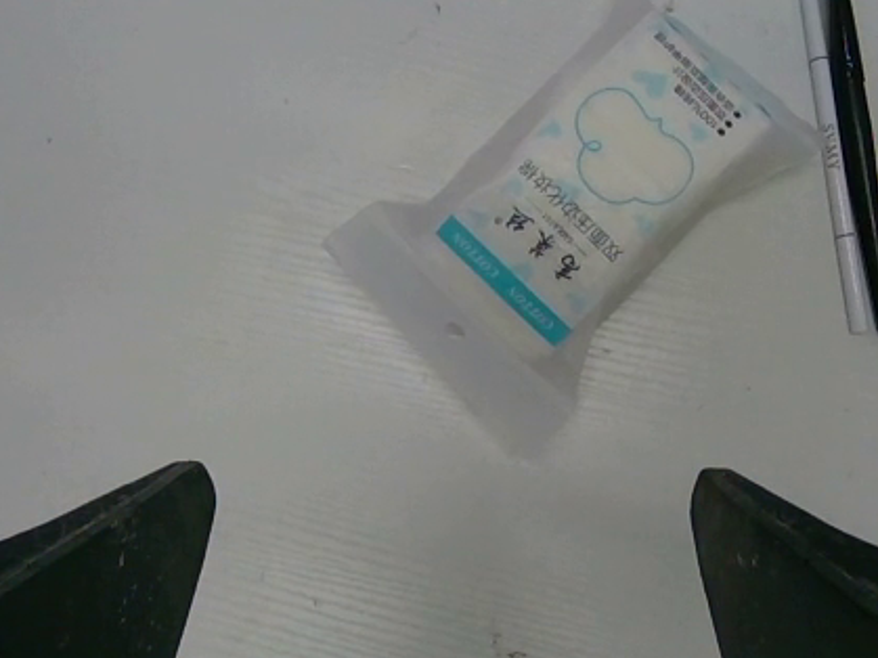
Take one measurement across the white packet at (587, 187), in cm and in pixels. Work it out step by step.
True size: about 16.0 cm
Edges: (423, 353), (720, 55)
Size in pixels = sqrt((720 - 423)^2 + (353 - 55)^2) = 421 px
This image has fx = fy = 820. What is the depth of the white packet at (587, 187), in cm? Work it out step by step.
Depth = focal length * true size / size in pixels = 820 * 16.0 / 421 = 31.2 cm
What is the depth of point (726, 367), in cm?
33.4
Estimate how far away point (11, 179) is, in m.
0.335
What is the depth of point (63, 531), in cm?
10.7
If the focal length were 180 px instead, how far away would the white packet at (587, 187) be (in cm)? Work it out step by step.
Depth = focal length * true size / size in pixels = 180 * 16.0 / 421 = 6.8 cm
